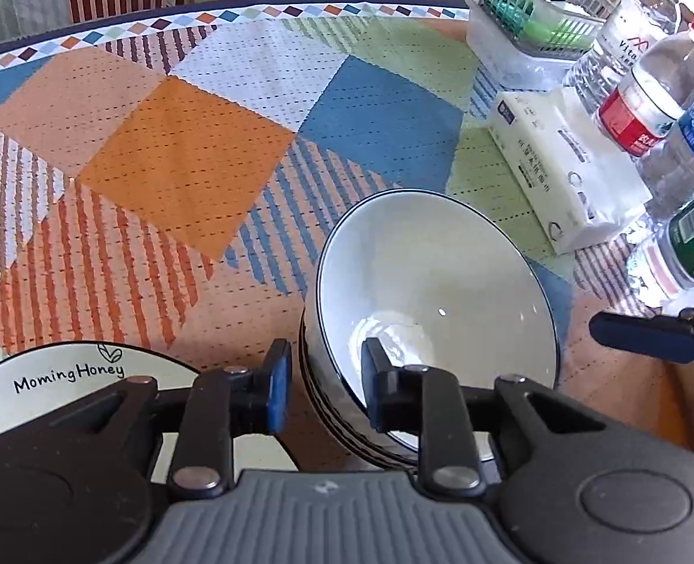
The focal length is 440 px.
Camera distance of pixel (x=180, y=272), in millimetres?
253 mm.
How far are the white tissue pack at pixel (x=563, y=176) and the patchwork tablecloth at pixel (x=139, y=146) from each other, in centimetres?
31.3 cm.
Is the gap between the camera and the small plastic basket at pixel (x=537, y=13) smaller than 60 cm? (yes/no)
Yes.
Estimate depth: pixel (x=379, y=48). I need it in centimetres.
39.0 cm.
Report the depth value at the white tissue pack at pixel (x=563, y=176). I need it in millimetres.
299 mm.
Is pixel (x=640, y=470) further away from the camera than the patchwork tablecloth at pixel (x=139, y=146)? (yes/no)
No.
